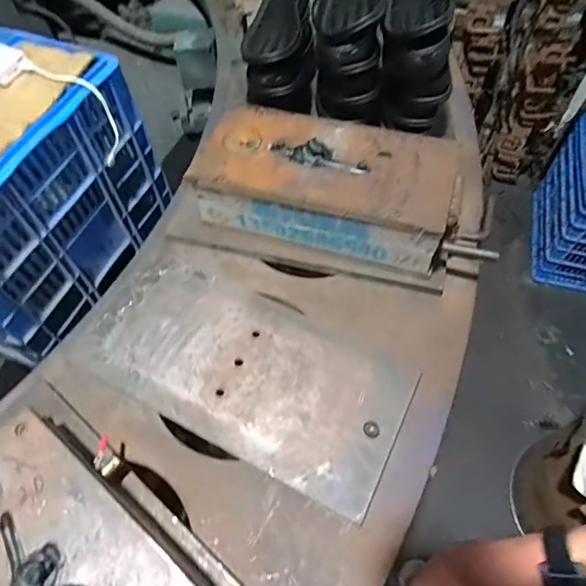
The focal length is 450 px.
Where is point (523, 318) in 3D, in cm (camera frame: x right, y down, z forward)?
(68.9, 7.6, 133.4)

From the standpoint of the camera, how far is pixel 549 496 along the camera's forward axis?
3.182 feet

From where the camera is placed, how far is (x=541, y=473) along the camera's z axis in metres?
0.988

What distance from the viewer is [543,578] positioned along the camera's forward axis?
1.250ft

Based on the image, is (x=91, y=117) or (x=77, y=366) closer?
(x=77, y=366)

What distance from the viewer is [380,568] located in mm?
515

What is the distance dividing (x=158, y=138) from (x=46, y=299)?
63.1 cm

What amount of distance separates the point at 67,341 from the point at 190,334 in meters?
0.177

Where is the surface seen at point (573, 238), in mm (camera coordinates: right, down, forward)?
(762, -149, 1211)

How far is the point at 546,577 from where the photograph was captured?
38.0cm

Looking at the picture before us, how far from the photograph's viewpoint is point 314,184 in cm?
63.7

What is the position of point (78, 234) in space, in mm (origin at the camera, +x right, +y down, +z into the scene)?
(-372, -102, 772)

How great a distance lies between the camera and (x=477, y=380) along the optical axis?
1316mm

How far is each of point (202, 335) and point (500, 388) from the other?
101.6cm

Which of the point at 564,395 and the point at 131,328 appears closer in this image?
the point at 131,328

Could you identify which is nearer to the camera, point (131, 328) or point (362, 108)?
point (131, 328)

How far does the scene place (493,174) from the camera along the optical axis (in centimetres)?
152.8

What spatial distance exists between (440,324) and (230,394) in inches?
13.10

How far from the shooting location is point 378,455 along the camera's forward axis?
55.9 cm

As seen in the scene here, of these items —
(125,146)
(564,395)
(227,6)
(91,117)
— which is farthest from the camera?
(564,395)

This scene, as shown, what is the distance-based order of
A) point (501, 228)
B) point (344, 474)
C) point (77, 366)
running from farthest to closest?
point (501, 228) → point (77, 366) → point (344, 474)

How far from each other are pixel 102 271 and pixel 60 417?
34.7 cm

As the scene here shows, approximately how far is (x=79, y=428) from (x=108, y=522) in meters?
0.184
